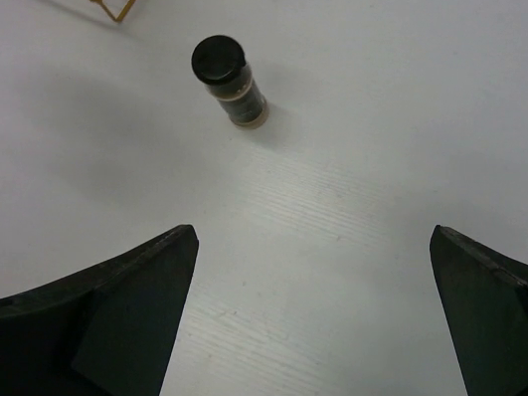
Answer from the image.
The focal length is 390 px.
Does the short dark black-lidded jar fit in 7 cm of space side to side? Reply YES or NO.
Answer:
YES
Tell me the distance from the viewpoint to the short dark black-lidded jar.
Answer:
28.2 cm
